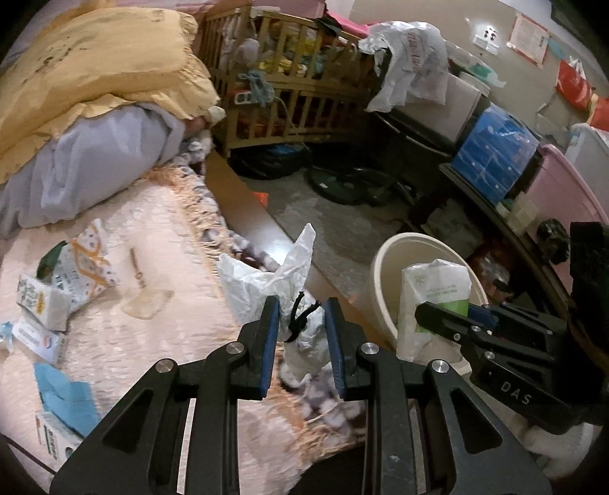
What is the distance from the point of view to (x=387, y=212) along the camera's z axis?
4.083 feet

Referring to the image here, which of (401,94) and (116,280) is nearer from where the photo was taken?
(116,280)

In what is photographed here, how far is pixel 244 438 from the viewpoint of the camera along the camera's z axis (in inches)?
5.78

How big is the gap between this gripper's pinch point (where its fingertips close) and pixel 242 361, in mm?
61

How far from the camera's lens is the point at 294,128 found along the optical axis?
1.034 meters

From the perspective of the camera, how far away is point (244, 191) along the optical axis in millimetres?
370

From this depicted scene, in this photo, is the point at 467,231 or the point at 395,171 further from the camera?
the point at 395,171

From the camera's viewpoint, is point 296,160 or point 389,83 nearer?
point 389,83

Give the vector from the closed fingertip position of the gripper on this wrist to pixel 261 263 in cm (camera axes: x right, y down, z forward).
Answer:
(-4.5, -1.8, 13.4)

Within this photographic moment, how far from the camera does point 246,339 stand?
86 mm

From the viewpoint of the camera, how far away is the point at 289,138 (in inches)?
41.84

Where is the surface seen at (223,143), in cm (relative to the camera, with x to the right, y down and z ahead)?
(-33.6, -45.6, 90.5)

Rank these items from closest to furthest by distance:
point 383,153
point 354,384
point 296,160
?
point 354,384, point 296,160, point 383,153

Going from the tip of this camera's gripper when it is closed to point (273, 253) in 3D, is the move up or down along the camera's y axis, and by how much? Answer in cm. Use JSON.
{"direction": "up", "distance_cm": 2.8}

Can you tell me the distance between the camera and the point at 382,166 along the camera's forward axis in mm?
1360

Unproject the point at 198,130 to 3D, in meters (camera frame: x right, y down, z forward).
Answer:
(-0.200, -0.230, 0.382)

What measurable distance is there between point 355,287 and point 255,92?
845 millimetres

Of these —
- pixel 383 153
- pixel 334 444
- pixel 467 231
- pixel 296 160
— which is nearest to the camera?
pixel 334 444

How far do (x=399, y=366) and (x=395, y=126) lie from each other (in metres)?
1.131

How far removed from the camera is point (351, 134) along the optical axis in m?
1.236

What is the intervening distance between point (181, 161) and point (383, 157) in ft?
4.213

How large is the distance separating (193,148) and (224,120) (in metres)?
0.586

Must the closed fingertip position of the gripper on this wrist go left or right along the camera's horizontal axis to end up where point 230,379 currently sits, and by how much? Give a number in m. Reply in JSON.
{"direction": "left", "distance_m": 0.023}

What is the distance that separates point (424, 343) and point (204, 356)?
0.622ft

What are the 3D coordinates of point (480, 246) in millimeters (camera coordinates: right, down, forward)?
(828, -8, 851)

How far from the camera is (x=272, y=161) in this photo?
3.524ft

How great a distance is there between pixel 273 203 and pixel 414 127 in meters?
0.763
